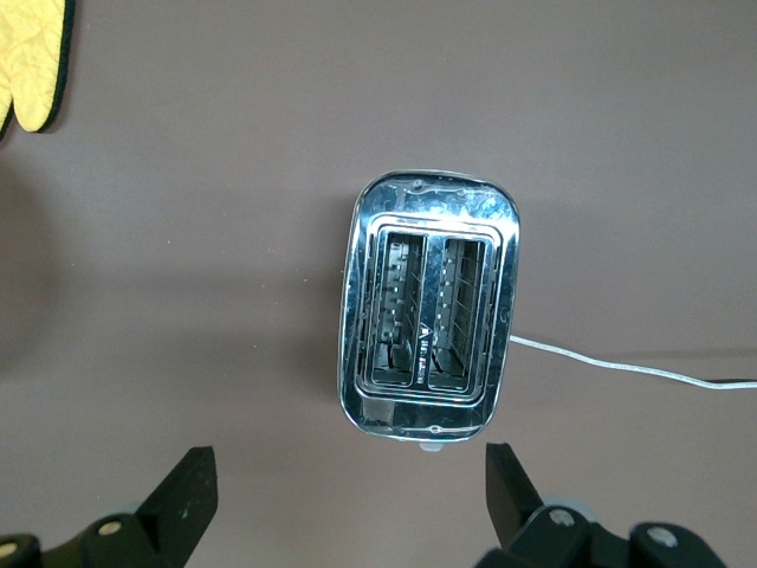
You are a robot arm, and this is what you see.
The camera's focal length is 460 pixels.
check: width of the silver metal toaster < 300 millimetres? yes
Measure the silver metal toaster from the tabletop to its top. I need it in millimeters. I'd say 180 millimetres.
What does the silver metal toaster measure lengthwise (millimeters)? That's around 246 millimetres.
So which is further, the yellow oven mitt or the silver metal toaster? That's the yellow oven mitt.
